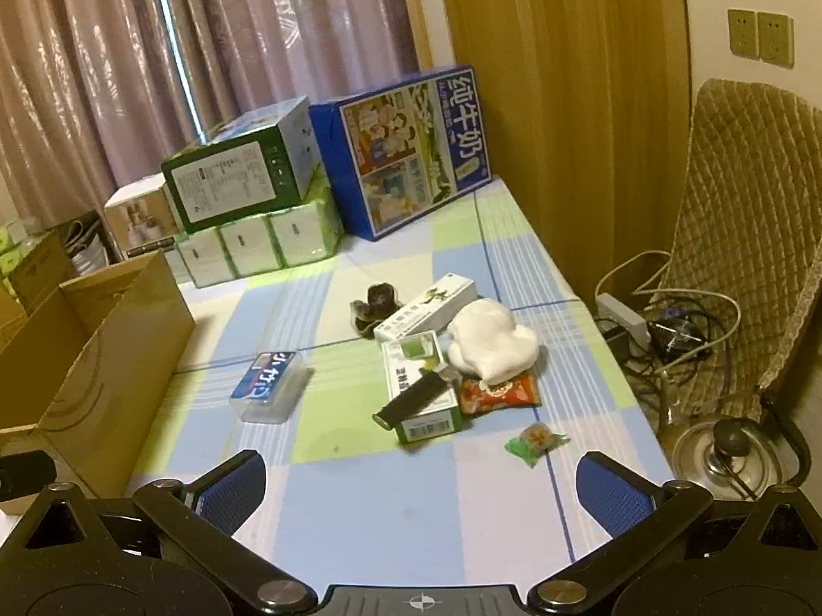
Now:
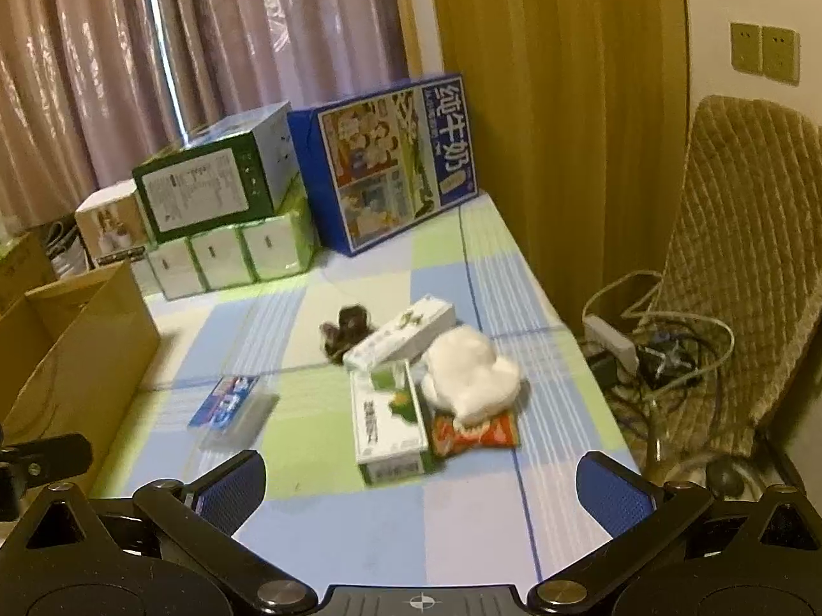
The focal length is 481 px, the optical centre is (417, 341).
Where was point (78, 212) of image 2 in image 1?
[106, 208]
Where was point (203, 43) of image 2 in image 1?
[215, 43]
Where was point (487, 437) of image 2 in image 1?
[511, 396]
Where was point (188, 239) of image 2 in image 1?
[218, 228]
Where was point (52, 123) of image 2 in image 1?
[67, 125]
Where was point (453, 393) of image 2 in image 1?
[478, 358]
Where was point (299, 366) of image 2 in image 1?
[332, 341]
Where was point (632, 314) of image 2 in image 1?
[643, 291]
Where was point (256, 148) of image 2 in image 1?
[282, 141]
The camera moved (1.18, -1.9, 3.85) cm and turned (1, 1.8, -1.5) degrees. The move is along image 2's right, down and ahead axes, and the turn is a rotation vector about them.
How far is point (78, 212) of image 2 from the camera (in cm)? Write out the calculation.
Same point in image 1: (106, 208)
Lens distortion: too large to triangulate
Depth: about 62.4 cm
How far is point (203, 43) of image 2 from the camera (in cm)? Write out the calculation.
Same point in image 1: (215, 43)
Lens distortion: too large to triangulate
Depth: about 128.2 cm
